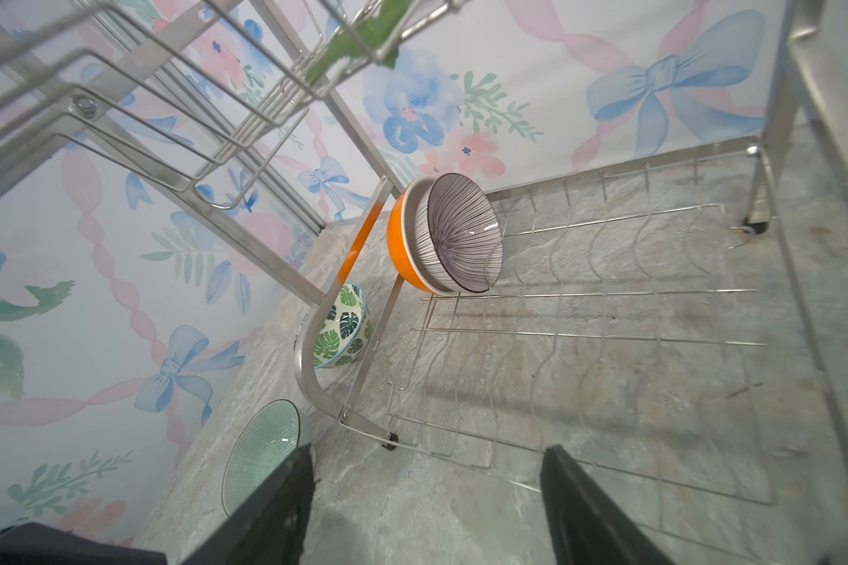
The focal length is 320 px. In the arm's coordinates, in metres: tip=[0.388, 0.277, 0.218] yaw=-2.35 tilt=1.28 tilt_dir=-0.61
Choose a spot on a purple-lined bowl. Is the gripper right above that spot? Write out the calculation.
Purple-lined bowl: pixel (462, 239)
Going straight down, the gripper lands at: (567, 544)
Error right in the image ≈ -0.025 m
Error up in the image ≈ 0.255 m
Image right, in the arm's axes = (cos(yaw), sin(yaw)) = (cos(-2.35), sin(-2.35)) = (-0.703, -0.711)
Image up, in the arm's axes = (-sin(yaw), cos(yaw)) = (0.711, -0.703)
Move = error right × image right + error up × image up = -0.025 × (-0.703, -0.711) + 0.255 × (0.711, -0.703) = (0.199, -0.161) m
New position = tip + move = (0.388, 0.277) + (0.199, -0.161) = (0.587, 0.116) m
Length of the move = √(0.199² + (-0.161)²) = 0.256 m
Lined up (within 0.02 m)? 0.256 ≥ 0.02, so no
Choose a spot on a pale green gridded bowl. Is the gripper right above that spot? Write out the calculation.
Pale green gridded bowl: pixel (262, 450)
Going straight down, the gripper lands at: (567, 544)
Error right in the image ≈ -0.327 m
Error up in the image ≈ 0.103 m
Image right, in the arm's axes = (cos(yaw), sin(yaw)) = (cos(-2.35), sin(-2.35)) = (-0.703, -0.711)
Image up, in the arm's axes = (-sin(yaw), cos(yaw)) = (0.711, -0.703)
Move = error right × image right + error up × image up = -0.327 × (-0.703, -0.711) + 0.103 × (0.711, -0.703) = (0.303, 0.160) m
New position = tip + move = (0.388, 0.277) + (0.303, 0.160) = (0.691, 0.437) m
Length of the move = √(0.303² + 0.160²) = 0.343 m
Lined up (within 0.02 m)? 0.343 ≥ 0.02, so no
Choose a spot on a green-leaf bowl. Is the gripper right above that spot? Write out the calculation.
Green-leaf bowl: pixel (343, 327)
Going straight down, the gripper lands at: (567, 544)
Error right in the image ≈ -0.247 m
Error up in the image ≈ 0.255 m
Image right, in the arm's axes = (cos(yaw), sin(yaw)) = (cos(-2.35), sin(-2.35)) = (-0.703, -0.711)
Image up, in the arm's axes = (-sin(yaw), cos(yaw)) = (0.711, -0.703)
Move = error right × image right + error up × image up = -0.247 × (-0.703, -0.711) + 0.255 × (0.711, -0.703) = (0.355, -0.004) m
New position = tip + move = (0.388, 0.277) + (0.355, -0.004) = (0.743, 0.273) m
Length of the move = √(0.355² + (-0.004)²) = 0.355 m
Lined up (within 0.02 m)? 0.355 ≥ 0.02, so no
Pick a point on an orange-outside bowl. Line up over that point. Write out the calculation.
Orange-outside bowl: pixel (404, 250)
Going straight down, the gripper lands at: (567, 544)
Error right in the image ≈ -0.058 m
Error up in the image ≈ 0.190 m
Image right, in the arm's axes = (cos(yaw), sin(yaw)) = (cos(-2.35), sin(-2.35)) = (-0.703, -0.711)
Image up, in the arm's axes = (-sin(yaw), cos(yaw)) = (0.711, -0.703)
Move = error right × image right + error up × image up = -0.058 × (-0.703, -0.711) + 0.190 × (0.711, -0.703) = (0.176, -0.092) m
New position = tip + move = (0.388, 0.277) + (0.176, -0.092) = (0.564, 0.185) m
Length of the move = √(0.176² + (-0.092)²) = 0.199 m
Lined up before the move (within 0.02 m)? 0.199 ≥ 0.02, so no
